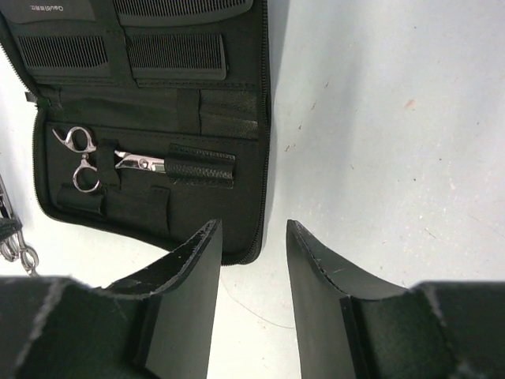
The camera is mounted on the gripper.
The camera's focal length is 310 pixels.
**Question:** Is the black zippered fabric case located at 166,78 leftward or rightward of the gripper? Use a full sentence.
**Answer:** Measured against the claw, the black zippered fabric case lies left.

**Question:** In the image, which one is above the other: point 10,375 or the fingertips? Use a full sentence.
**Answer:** In the image, the fingertips are above point 10,375.

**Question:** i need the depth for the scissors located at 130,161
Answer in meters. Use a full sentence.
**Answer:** Seen from the camera, the scissors located at 130,161 lie at a depth of 0.24 m.

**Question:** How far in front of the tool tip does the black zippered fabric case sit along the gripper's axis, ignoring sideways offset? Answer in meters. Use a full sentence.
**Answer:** In the pointing direction, the distance still to close between the jaws and the black zippered fabric case is 0.11 m.

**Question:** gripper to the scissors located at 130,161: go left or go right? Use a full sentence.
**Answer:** Compared with the jaws, the scissors located at 130,161 are off to the left.

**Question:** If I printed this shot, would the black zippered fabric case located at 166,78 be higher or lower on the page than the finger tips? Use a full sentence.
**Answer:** The black zippered fabric case located at 166,78 is higher in the shot.

